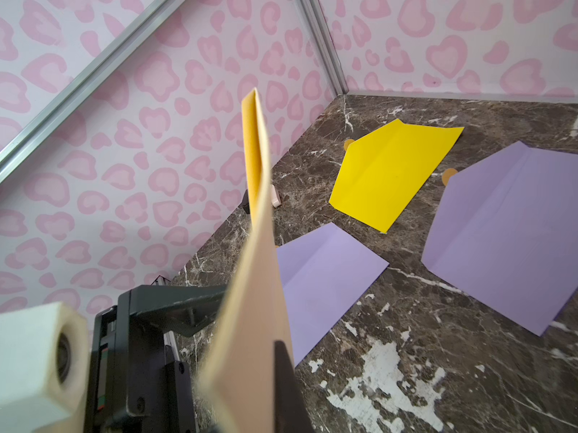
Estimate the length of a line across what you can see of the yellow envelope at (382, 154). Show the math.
Physical span ≈ 14.2 cm
Endpoints: (361, 138), (421, 185)
Span in pixels = sqrt((421 - 361)^2 + (185 - 138)^2) = 76 px
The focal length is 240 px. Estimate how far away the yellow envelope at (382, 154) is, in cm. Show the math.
Distance from the camera = focal length * physical span / span in pixels = 240 * 14.2 / 76 = 44.8 cm
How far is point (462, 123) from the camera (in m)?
0.42
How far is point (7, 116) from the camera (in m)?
0.43
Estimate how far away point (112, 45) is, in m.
0.43
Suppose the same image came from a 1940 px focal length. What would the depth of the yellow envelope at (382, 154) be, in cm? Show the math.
Distance from the camera = focal length * physical span / span in pixels = 1940 * 14.2 / 76 = 362.5 cm
